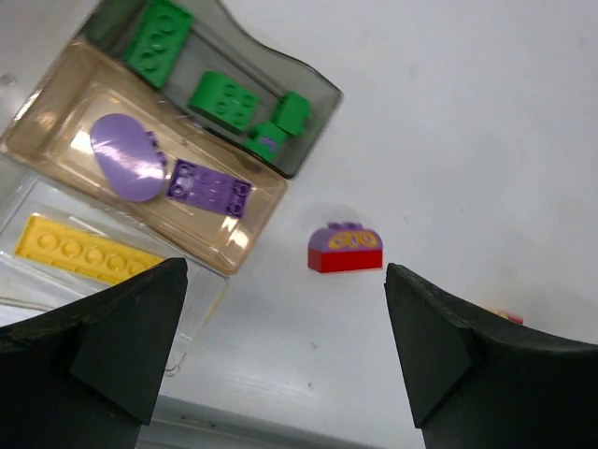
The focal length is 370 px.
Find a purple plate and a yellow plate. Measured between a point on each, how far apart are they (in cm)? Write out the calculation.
Purple plate: pixel (208, 187), depth ≈ 28.9 cm
Yellow plate: pixel (79, 248), depth ≈ 26.7 cm
Gap in the image plane ≈ 10.1 cm
Depth gap = 28.9 − 26.7 = 2.2 cm
Straight-line distance = √(gap in the image plane² + depth gap²) = √(10.1² + 2.2²) = 10.3 cm
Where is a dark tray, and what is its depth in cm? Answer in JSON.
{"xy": [313, 122], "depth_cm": 29.3}
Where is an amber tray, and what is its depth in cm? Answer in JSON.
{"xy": [254, 230], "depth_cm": 26.8}
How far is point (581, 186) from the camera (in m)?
0.49
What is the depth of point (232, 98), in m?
0.29
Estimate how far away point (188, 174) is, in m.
0.28
